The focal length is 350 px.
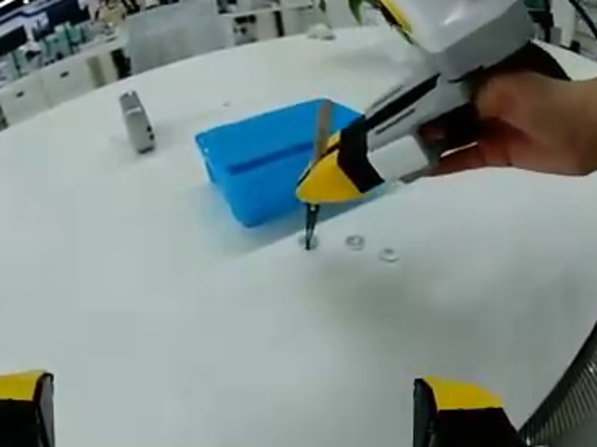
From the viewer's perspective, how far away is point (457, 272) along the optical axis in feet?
0.822

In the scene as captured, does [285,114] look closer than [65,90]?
Yes

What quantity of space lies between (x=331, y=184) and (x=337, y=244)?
0.275 feet

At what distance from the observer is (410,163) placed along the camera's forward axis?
181 mm

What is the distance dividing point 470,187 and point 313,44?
784 millimetres

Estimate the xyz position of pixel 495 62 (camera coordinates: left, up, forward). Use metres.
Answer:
(-0.105, 0.079, 0.141)

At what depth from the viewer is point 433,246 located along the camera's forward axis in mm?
275

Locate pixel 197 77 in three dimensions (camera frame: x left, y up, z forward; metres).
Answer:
(0.235, 0.357, 0.754)

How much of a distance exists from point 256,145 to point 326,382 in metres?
0.276

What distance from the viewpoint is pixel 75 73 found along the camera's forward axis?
1.918 meters

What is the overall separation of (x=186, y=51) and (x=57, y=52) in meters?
3.858

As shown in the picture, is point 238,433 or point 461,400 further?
point 238,433

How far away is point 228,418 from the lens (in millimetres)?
177

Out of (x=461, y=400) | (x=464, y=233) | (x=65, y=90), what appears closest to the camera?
(x=461, y=400)

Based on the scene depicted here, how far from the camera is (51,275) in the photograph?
0.889 feet

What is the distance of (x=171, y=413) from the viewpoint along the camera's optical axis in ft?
0.584

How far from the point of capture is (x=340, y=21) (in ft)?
8.141
